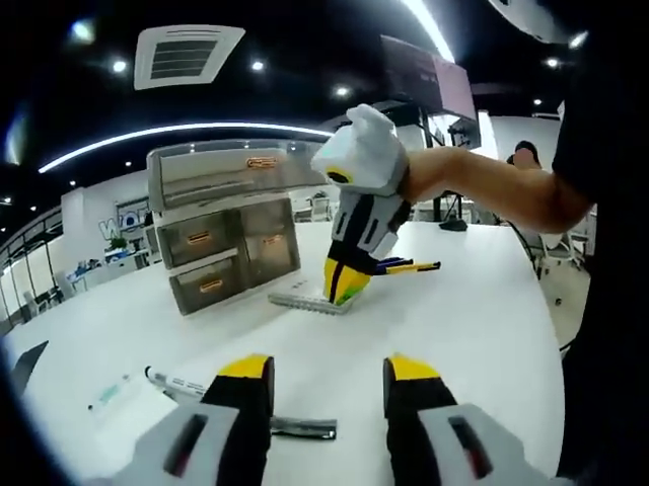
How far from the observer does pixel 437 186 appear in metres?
0.204

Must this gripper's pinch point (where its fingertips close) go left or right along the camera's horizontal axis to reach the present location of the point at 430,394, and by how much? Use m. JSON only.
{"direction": "right", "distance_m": 0.045}

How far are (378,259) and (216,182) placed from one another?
0.174 meters

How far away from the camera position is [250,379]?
0.223 ft

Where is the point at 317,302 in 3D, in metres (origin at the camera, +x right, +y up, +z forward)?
(-0.013, -0.054, 0.251)

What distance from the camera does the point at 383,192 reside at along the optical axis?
0.641 ft

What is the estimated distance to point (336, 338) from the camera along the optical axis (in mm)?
193

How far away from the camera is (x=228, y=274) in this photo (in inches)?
11.44

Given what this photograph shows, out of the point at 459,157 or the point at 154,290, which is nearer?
the point at 459,157

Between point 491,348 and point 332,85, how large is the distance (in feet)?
13.049

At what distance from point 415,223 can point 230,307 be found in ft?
2.409

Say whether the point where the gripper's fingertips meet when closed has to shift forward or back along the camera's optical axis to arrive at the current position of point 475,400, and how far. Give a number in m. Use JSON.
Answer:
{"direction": "back", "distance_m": 0.033}

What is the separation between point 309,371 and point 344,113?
5061 mm

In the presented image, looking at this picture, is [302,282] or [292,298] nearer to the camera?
[292,298]

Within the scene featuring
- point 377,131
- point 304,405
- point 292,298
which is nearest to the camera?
point 304,405

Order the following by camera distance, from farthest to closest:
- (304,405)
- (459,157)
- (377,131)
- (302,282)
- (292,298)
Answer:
(302,282) > (292,298) > (459,157) > (377,131) > (304,405)

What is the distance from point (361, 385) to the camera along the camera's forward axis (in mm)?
133

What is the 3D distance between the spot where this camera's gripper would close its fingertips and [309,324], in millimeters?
104

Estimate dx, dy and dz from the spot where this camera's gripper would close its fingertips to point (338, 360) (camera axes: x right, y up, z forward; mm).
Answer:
(10, -36, 38)

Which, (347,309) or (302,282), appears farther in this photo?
(302,282)

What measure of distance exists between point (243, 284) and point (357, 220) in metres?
0.200

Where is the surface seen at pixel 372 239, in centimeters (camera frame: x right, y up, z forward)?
(4.3, 1.7, 20.6)

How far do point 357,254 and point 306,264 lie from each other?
0.236 metres

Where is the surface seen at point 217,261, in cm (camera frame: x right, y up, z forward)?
(-15.9, -0.6, 27.6)

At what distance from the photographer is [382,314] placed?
0.732ft

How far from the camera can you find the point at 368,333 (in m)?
0.194

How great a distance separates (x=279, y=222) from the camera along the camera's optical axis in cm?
35.0
